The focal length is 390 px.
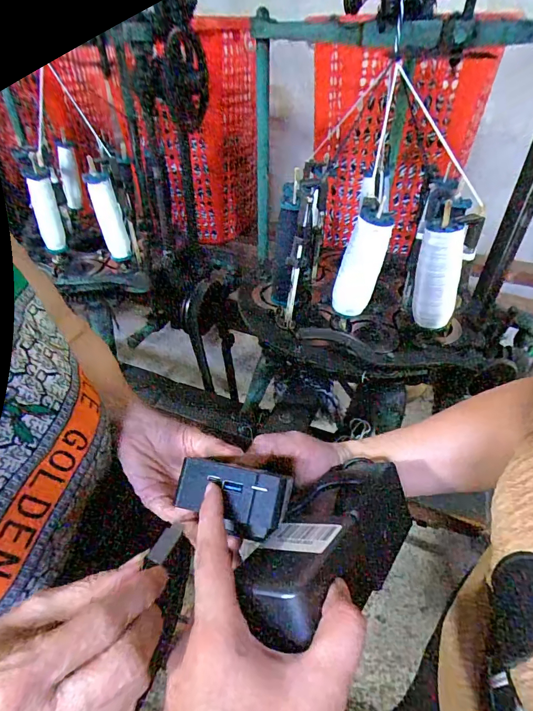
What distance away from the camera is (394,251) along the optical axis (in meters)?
0.93

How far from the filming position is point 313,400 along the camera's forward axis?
0.76 meters

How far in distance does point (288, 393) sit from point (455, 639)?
445 millimetres

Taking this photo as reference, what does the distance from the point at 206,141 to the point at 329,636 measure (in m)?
0.99

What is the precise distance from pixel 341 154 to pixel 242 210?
35.3cm

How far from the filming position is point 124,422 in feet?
1.12

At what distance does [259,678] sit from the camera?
0.17 meters

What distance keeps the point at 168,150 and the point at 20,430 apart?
0.82 meters

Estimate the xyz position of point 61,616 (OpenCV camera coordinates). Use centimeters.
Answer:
(-10.4, 13.3, 19.8)

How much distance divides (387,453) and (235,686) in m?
0.23

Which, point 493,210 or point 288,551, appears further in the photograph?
point 493,210

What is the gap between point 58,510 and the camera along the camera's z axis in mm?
265

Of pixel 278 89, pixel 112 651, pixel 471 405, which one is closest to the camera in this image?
pixel 112 651

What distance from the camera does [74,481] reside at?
278 millimetres

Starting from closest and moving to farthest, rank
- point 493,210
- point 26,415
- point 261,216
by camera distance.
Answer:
point 26,415, point 261,216, point 493,210

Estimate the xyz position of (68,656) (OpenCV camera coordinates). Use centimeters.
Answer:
(-8.4, 12.8, 16.5)

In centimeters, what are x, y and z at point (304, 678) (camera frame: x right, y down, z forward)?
(1.7, 14.4, 17.3)

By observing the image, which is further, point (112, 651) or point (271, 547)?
point (271, 547)

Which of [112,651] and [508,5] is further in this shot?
[508,5]

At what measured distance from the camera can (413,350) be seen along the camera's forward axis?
0.59m

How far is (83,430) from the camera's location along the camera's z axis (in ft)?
0.96

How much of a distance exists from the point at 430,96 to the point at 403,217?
0.773ft

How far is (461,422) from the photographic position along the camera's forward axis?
14.24 inches
